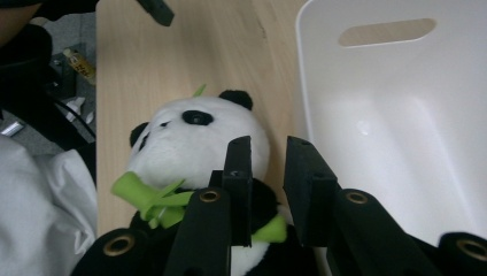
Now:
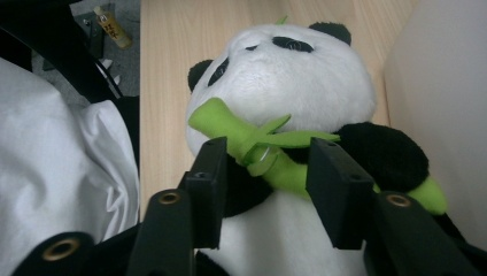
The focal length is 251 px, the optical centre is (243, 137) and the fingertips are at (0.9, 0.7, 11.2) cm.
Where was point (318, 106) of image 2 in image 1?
[210, 167]
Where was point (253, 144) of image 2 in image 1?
[151, 206]
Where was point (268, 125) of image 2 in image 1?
[165, 190]
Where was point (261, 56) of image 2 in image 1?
[167, 134]
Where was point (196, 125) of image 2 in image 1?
[116, 193]
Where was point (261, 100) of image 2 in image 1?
[166, 168]
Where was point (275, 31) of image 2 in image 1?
[185, 107]
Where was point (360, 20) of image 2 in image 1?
[277, 73]
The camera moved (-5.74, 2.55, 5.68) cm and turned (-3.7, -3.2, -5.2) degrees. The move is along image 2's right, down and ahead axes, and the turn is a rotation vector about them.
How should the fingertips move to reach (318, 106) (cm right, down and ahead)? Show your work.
Match in image 1: (210, 167)
Lens distortion: small
With the camera's turn undone = (210, 167) rotated by (3.7, 3.2, 5.2) degrees = (222, 148)
Shift in x = 222 - 318 = -96 px
Pixels from centre = 222 - 243 = -21 px
Depth = (focal length × move right - pixels from centre × move ahead) / shift = (251 × (-5.74) - (-21) × 5.68) / (-96) = (-1440.74 - (-119.28)) / (-96) = -1321.46 / (-96) = 13.8 cm
Right of the camera = (x - centre x) × depth / focal length = (318 - 243) × 13.8 / 251 = 4.1 cm
Down from the camera = (y - centre y) × depth / focal length = (106 - 137) × 13.8 / 251 = -1.7 cm
From the fingertips = (right, down, depth) - fingertips = (4.1, -1.7, 13.8) - (0.9, 0.7, 11.2) = (3.2, -2.4, 2.6) cm
Between the fingers? no
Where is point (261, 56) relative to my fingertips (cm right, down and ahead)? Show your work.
Match in image 1: (167, 134)
Lens distortion: small
With the camera's turn undone = (167, 134) rotated by (3.7, 3.2, 5.2) degrees = (183, 112)
Shift in x = 183 - 261 = -78 px
Pixels from centre = 183 - 243 = -60 px
Depth = (focal length × move right - pixels from centre × move ahead) / shift = (251 × (-5.74) - (-60) × 5.68) / (-78) = (-1440.74 - (-340.8)) / (-78) = -1099.94 / (-78) = 14.1 cm
Right of the camera = (x - centre x) × depth / focal length = (261 - 243) × 14.1 / 251 = 1.0 cm
Down from the camera = (y - centre y) × depth / focal length = (56 - 137) × 14.1 / 251 = -4.6 cm
From the fingertips = (right, down, depth) - fingertips = (1.0, -4.6, 14.1) - (0.9, 0.7, 11.2) = (0.1, -5.3, 2.9) cm
Between the fingers? no
